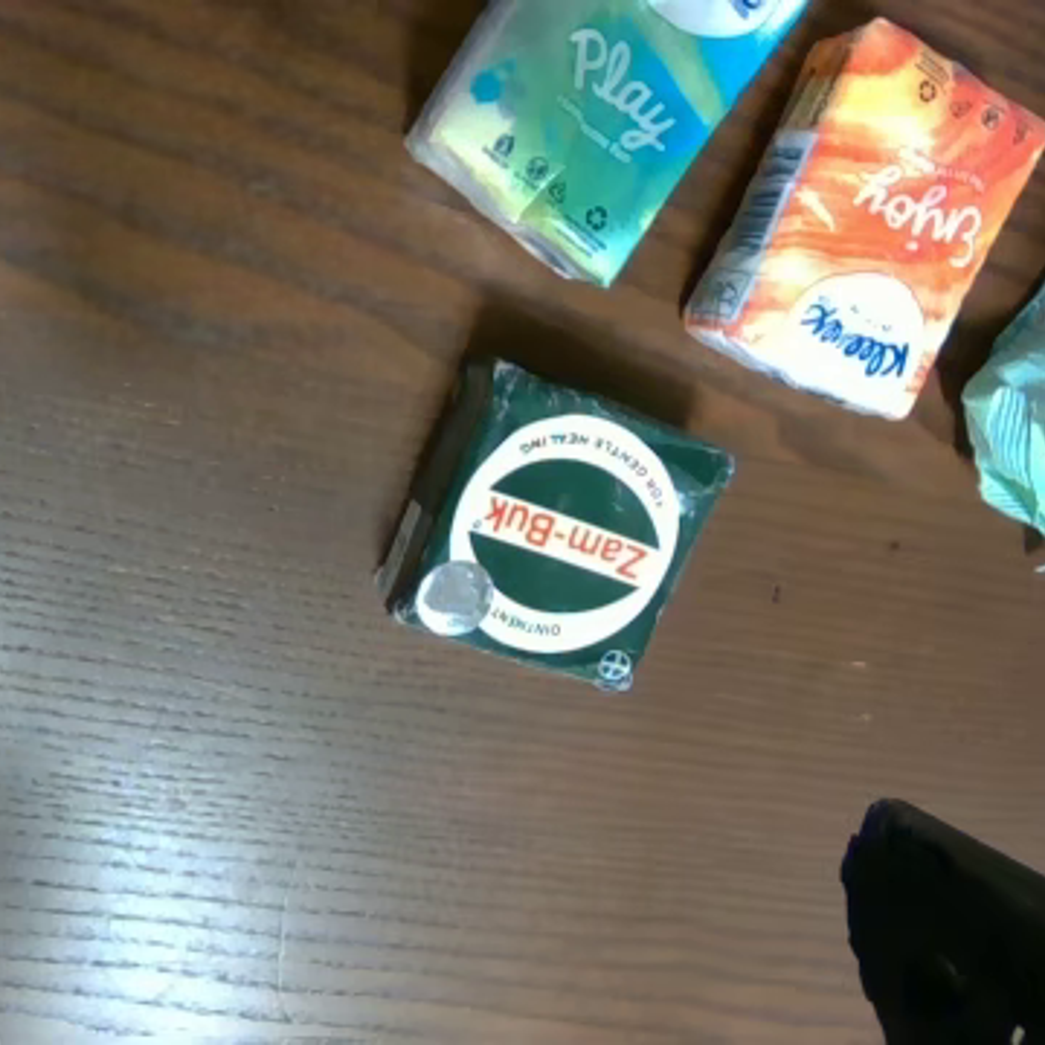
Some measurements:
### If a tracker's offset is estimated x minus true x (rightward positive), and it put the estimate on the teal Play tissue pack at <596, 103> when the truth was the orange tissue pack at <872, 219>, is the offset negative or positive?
Negative.

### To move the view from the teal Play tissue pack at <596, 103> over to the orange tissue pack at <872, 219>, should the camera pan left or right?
Right.

